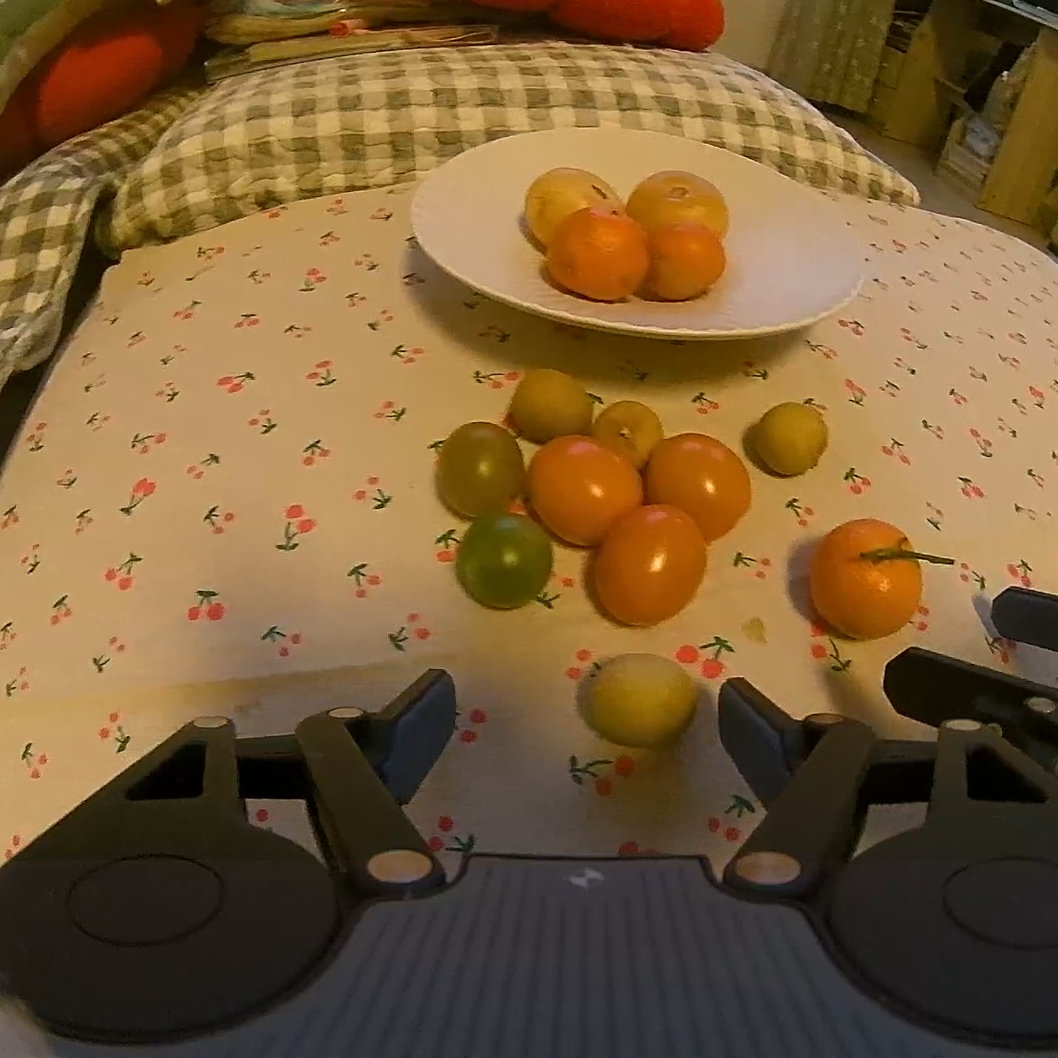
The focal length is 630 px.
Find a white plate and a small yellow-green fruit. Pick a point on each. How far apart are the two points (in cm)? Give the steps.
White plate: at (796, 261), depth ~ 26.5 cm
Small yellow-green fruit: at (792, 431), depth ~ 21.1 cm
Difference across the image ~ 9.9 cm
Depth difference = 26.5 - 21.1 = 5.4 cm
Total distance = sqrt(difference across the image**2 + depth difference**2) = sqrt(9.9**2 + 5.4**2) = 11.3 cm
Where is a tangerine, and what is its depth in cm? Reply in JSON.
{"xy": [596, 250], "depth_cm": 22.5}
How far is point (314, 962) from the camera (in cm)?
4.4
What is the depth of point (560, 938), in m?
0.051
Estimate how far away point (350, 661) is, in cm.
17.1
